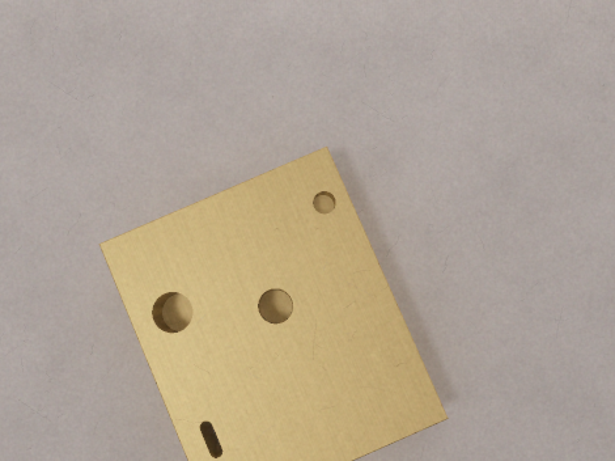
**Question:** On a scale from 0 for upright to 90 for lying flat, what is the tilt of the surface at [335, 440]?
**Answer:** approx. 90°

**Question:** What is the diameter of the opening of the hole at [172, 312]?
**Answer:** approx. 1.8 cm

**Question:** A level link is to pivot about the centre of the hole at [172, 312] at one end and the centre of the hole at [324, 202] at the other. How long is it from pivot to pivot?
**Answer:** approx. 8.1 cm

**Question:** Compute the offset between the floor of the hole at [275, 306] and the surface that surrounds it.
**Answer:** approx. 2.7 cm

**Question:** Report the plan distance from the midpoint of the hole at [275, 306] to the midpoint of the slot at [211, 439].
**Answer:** approx. 6.3 cm

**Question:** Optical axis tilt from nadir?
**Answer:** approx. 6°

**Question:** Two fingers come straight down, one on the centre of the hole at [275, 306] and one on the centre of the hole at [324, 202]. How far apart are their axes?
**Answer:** approx. 5.0 cm

